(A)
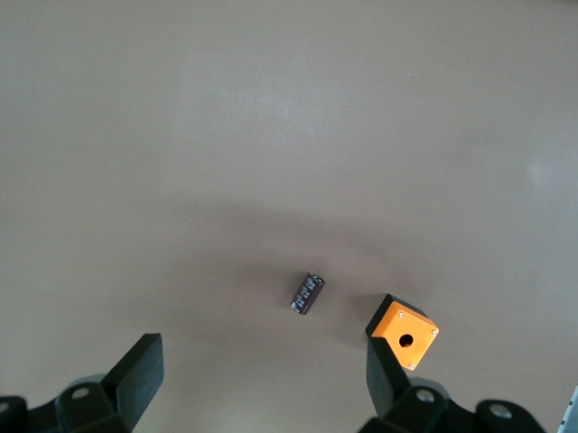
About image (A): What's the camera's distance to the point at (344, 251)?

556 mm.

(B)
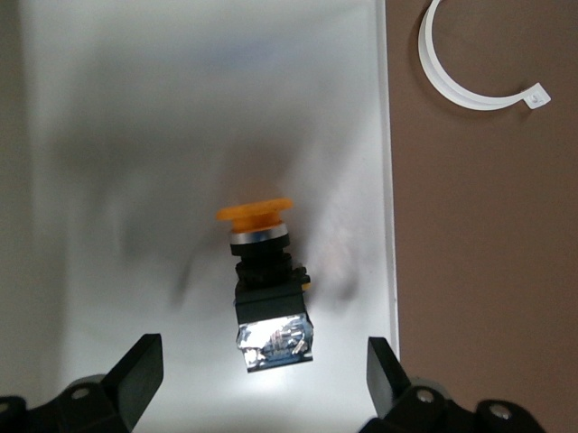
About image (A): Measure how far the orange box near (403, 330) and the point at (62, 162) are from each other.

574 mm.

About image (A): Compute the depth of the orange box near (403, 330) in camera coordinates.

515 mm.

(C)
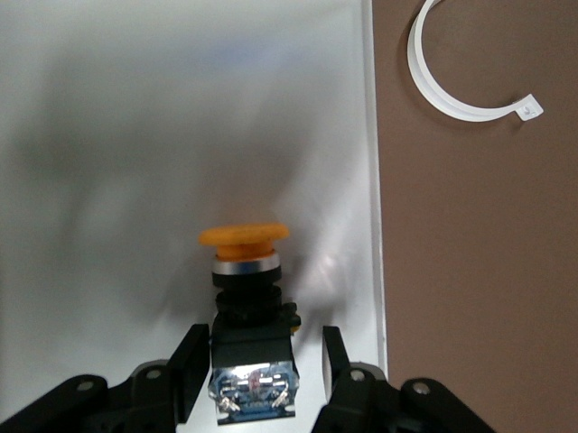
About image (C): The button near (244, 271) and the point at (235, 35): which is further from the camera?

The point at (235, 35).

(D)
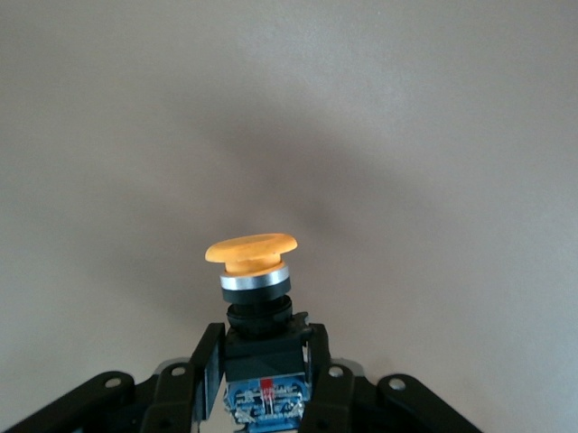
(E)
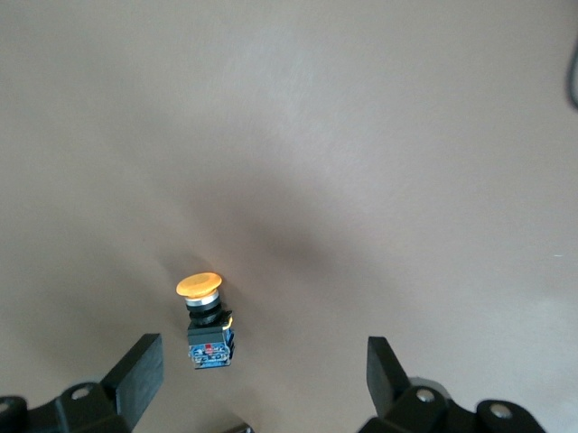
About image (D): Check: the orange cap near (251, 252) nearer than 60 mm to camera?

Nope.

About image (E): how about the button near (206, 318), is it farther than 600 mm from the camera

Nope.

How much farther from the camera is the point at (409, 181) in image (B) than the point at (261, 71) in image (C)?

236 mm.

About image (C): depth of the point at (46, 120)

164 mm.

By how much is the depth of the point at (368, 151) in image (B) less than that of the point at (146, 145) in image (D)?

157 mm.

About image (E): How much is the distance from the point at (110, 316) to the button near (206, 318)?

102 mm.

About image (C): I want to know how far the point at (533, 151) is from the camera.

398 mm.

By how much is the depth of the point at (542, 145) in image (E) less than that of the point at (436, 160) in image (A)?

233 mm.

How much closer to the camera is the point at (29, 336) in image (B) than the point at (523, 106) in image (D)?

129 mm.

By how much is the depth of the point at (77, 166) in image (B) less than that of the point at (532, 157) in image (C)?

208 mm.

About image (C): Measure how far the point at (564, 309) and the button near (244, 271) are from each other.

427 mm.

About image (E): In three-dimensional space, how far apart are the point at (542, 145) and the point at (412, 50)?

139 mm.

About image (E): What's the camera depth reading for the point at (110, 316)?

332 mm.

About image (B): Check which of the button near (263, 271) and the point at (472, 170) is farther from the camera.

The point at (472, 170).

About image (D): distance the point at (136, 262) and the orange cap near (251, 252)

300 mm.

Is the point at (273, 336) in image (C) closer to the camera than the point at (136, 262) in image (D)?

Yep.

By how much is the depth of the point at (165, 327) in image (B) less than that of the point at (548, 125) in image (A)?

329 mm.

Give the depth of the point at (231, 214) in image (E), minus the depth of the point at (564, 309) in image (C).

-87 mm.

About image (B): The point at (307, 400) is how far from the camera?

198 mm.

